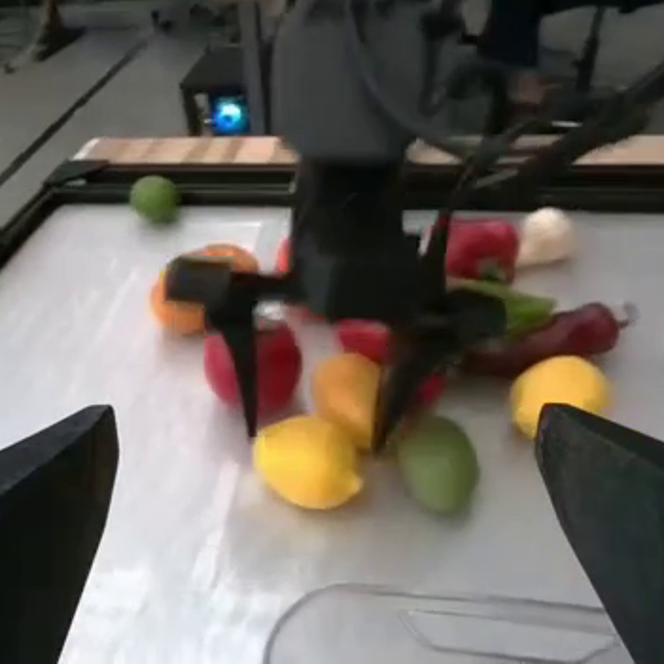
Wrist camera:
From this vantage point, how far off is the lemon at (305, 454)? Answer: The camera is 34.9 centimeters from the lemon at (305, 454).
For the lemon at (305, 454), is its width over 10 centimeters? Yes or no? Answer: no
